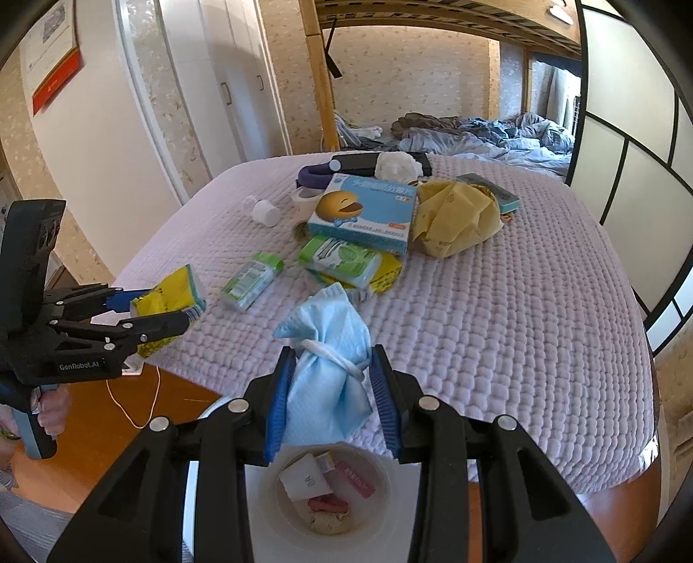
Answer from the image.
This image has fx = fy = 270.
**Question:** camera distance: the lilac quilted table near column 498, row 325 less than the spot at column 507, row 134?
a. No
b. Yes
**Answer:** b. Yes

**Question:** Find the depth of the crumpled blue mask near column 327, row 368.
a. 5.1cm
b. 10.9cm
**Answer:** b. 10.9cm

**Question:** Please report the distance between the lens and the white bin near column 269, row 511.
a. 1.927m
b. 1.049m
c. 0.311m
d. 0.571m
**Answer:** c. 0.311m

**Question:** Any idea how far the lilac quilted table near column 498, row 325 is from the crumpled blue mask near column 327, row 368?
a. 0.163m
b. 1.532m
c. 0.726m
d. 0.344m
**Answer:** a. 0.163m

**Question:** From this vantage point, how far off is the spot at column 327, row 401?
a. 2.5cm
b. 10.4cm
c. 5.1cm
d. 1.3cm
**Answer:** b. 10.4cm

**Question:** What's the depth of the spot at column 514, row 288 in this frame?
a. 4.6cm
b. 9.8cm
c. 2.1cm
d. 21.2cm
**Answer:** d. 21.2cm

